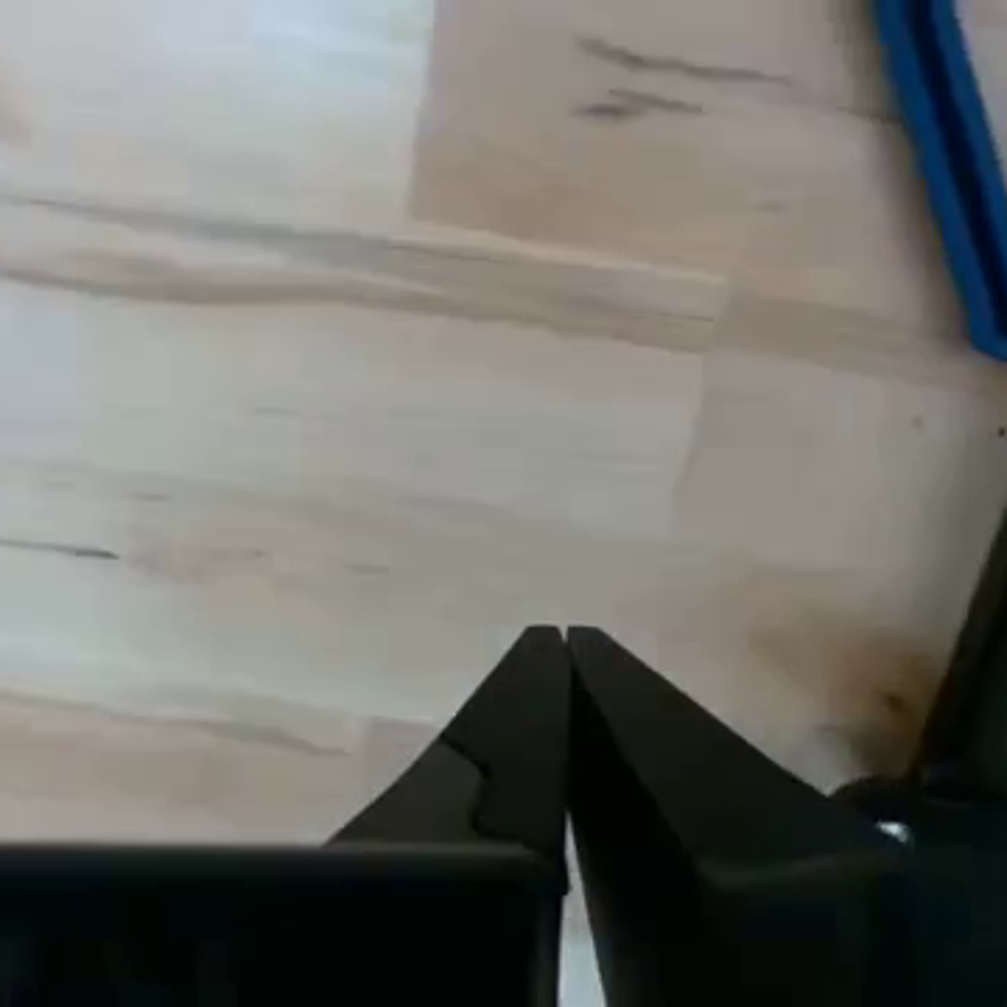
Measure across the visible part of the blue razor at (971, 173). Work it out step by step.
Actual span ≈ 1.1 cm
Opposite edges: (926, 186), (1001, 165)
Span in pixels = √((1001 - 926)² + (186 - 165)²) = 78 px
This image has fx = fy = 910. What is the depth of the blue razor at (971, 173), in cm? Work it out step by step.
Distance = focal length · actual span / span in pixels = 910 · 1.1 / 78 = 12.8 cm
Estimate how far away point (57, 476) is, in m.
0.156
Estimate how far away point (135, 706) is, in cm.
16.8
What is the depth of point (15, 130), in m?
0.139
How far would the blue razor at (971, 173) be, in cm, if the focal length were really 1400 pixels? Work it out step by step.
Distance = focal length · actual span / span in pixels = 1400 · 1.1 / 78 = 19.7 cm
